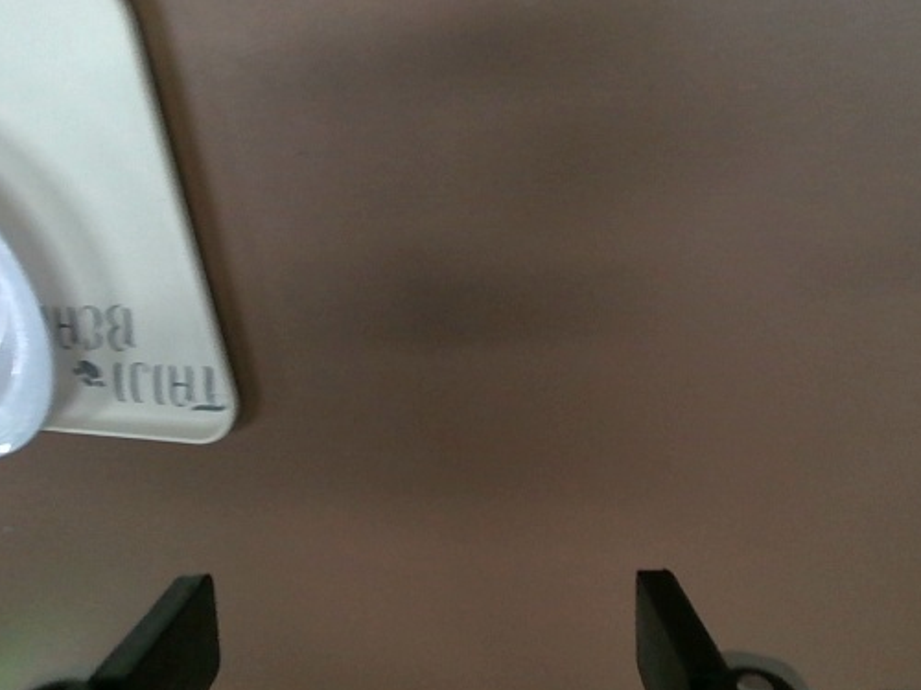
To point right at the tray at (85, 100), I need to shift 7 inches left and 6 inches up.
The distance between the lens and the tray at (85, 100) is 14 inches.
